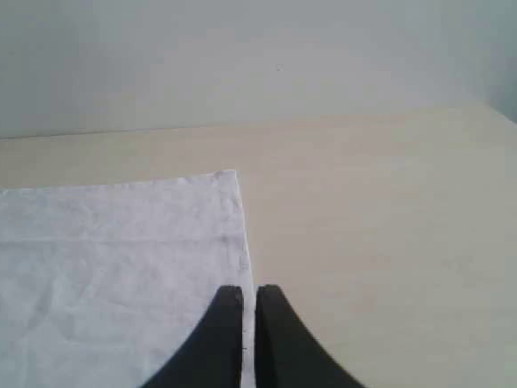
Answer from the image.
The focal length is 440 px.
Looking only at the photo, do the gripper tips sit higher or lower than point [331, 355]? higher
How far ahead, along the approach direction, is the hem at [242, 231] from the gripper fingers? 30.2 centimeters
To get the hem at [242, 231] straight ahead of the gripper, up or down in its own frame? down
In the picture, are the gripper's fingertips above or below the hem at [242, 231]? below
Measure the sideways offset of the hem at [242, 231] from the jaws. left by 0.2 centimeters
